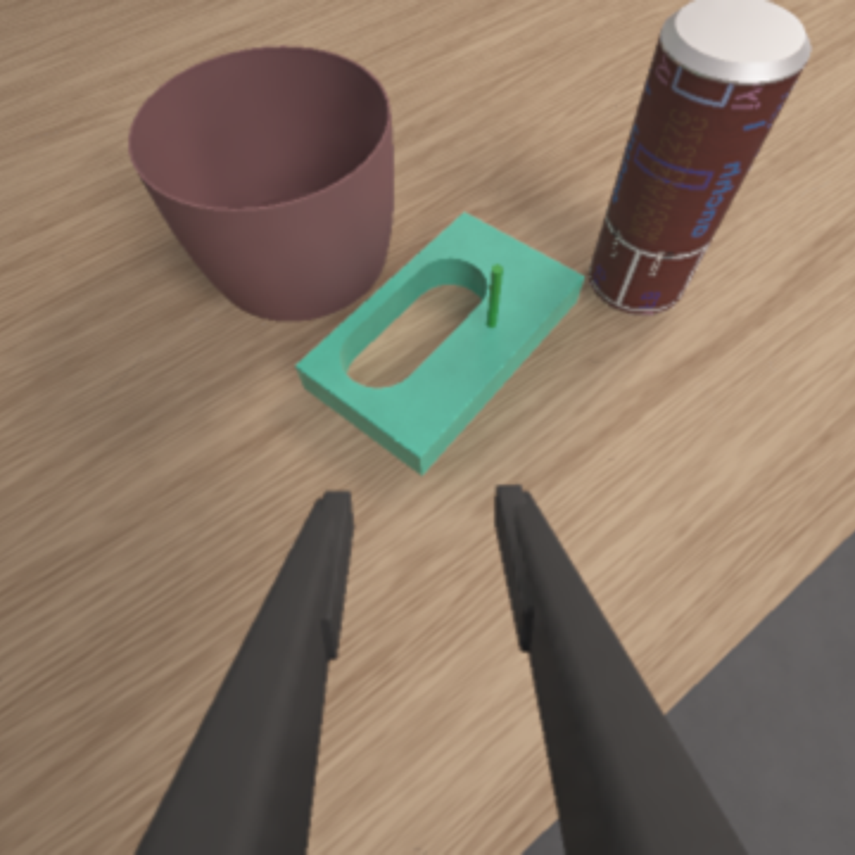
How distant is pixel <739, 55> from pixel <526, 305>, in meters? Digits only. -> 0.130
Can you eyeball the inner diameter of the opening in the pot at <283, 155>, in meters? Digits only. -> 0.120
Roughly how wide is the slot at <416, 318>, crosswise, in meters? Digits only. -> 0.040
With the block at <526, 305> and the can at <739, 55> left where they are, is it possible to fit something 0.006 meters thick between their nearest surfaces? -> yes
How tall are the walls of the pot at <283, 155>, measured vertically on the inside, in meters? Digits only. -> 0.083
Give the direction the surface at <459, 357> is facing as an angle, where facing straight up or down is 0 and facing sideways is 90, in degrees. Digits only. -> 0
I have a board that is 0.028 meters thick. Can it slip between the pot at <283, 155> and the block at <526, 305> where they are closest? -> no
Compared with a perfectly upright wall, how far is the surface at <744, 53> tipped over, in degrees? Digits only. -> 88
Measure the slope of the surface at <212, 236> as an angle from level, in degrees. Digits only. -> 88
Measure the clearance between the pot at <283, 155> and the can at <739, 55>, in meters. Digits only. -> 0.108
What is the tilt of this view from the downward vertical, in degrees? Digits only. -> 28
